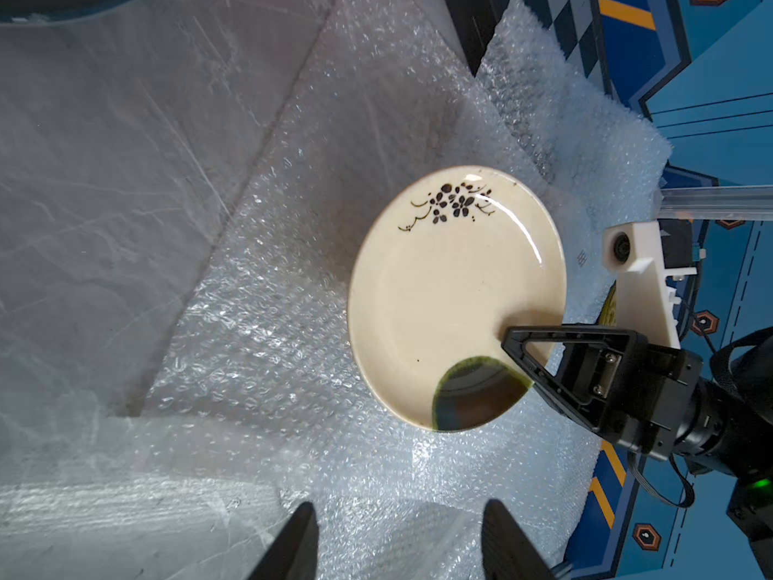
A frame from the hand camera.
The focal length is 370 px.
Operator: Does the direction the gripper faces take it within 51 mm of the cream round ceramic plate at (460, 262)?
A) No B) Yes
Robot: B
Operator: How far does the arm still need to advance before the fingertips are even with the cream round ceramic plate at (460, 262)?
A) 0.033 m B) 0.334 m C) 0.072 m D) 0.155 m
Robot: D
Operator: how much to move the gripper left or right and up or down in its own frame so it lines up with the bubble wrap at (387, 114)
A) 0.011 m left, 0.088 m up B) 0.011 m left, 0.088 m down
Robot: A
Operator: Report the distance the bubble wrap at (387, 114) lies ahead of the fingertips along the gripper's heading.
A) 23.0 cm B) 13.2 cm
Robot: A
